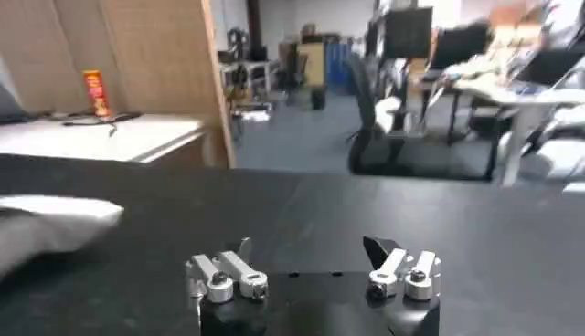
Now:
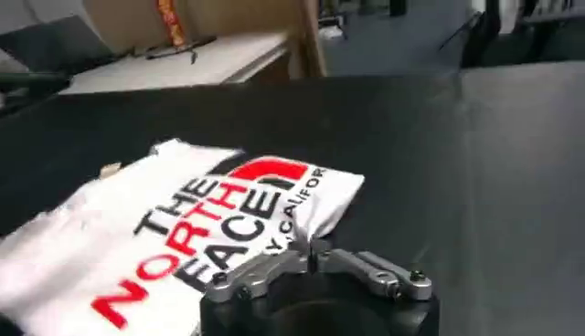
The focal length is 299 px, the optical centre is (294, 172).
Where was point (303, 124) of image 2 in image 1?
[180, 204]
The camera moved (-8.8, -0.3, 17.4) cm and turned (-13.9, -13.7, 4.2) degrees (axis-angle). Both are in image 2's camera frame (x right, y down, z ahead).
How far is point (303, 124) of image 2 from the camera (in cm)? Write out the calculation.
Same point in image 1: (180, 204)
Lens distortion: small
With the camera's turn undone = (180, 204) rotated by (13.9, 13.7, -4.2) degrees = (256, 136)
Disparity in x = 256 - 303 = -47 px
Pixels from centre = 256 - 294 = -38 px
Depth = (focal length * move right - pixels from centre * move ahead) / disparity = (299 * (-8.8) - (-38) * 17.4) / (-47) = (-2631.2 - (-661.2)) / (-47) = -1970 / (-47) = 41.9 cm
